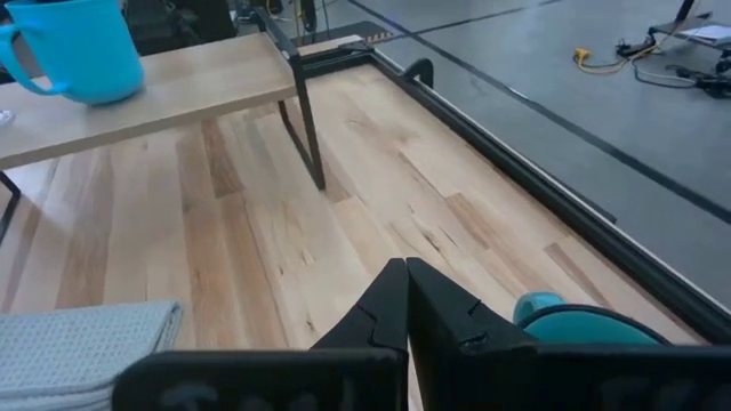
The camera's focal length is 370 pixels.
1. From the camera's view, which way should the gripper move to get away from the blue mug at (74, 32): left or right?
right
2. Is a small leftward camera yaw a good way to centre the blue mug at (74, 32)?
yes
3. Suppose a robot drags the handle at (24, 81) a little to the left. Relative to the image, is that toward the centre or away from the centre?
away from the centre
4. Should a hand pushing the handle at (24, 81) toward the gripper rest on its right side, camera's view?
no
